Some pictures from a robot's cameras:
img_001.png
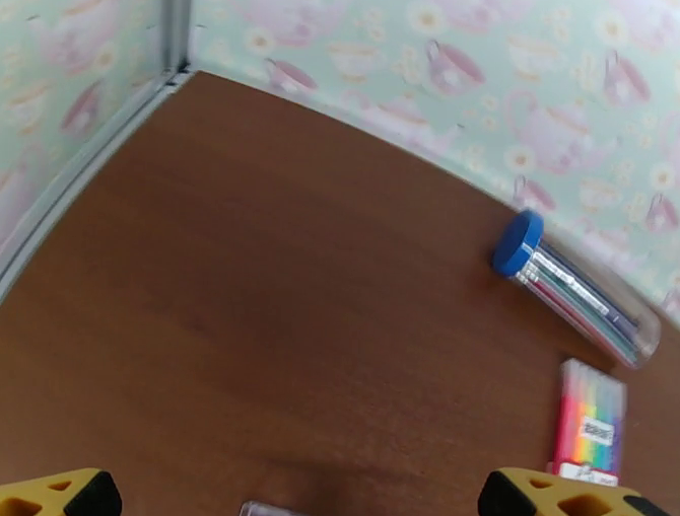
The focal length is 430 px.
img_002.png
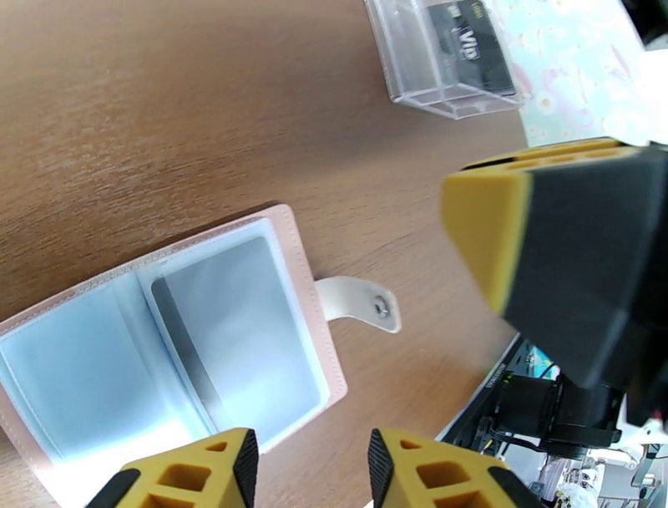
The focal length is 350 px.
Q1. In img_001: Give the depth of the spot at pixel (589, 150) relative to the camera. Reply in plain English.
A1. I'd estimate 38.9 cm.

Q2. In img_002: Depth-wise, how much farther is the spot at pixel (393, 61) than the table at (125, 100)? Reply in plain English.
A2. It's 9.8 cm deeper.

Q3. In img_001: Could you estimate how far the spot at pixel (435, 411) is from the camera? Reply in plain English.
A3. About 29.7 cm.

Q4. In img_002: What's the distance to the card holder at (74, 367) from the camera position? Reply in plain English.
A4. Roughly 10.0 cm from the viewpoint.

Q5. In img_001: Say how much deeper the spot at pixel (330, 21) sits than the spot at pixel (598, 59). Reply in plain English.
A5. I'd say 6.5 cm.

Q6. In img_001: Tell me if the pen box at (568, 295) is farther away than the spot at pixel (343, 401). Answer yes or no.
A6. yes

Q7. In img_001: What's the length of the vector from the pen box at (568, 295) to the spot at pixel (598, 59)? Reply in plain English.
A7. Around 22.9 cm.

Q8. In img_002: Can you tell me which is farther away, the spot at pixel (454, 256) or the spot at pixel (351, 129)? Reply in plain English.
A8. the spot at pixel (454, 256)

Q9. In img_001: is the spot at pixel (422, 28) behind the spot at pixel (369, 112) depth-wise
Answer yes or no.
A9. no

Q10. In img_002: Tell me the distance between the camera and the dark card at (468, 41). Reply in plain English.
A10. Maybe 21.5 cm.

